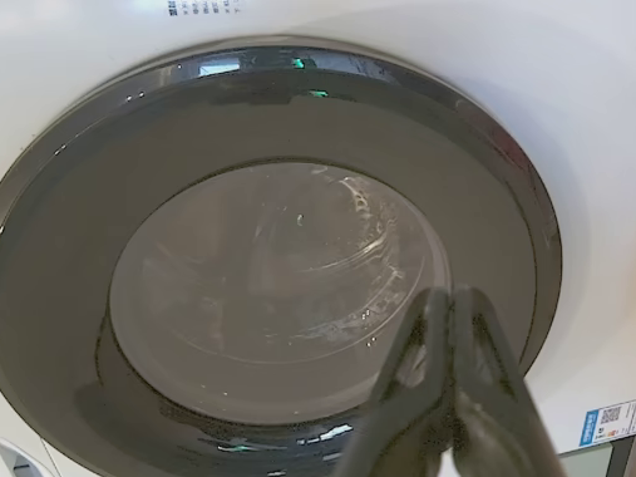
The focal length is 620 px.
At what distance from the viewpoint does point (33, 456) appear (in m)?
0.633

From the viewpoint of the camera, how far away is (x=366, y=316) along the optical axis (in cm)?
61.8

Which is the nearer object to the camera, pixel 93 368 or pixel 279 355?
pixel 93 368

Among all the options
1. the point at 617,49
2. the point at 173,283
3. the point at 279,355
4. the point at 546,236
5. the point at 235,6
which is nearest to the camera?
the point at 235,6

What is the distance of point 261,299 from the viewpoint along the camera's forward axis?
0.591 metres

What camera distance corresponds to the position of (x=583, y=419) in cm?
72.2

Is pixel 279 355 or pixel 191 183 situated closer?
pixel 191 183

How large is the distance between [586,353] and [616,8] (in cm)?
38.1

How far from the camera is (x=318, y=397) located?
0.659 m

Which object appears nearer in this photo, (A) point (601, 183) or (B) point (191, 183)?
(B) point (191, 183)

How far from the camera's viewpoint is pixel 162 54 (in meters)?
0.445

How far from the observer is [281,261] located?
0.571m

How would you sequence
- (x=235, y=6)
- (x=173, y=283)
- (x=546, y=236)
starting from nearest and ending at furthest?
(x=235, y=6) → (x=546, y=236) → (x=173, y=283)

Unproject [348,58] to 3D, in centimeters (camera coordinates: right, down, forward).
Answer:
(1.9, -12.3, 42.1)

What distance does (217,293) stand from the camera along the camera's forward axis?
0.579 meters

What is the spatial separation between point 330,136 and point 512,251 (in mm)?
196

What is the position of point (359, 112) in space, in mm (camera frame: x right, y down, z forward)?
(28, -90, 440)

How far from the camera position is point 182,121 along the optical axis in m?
0.437

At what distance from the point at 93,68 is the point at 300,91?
0.461 feet

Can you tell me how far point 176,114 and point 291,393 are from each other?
33.2cm

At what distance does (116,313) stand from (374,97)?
287 millimetres

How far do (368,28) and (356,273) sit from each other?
23.3 centimetres

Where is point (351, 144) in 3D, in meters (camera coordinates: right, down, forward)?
(0.024, -0.070, 0.462)
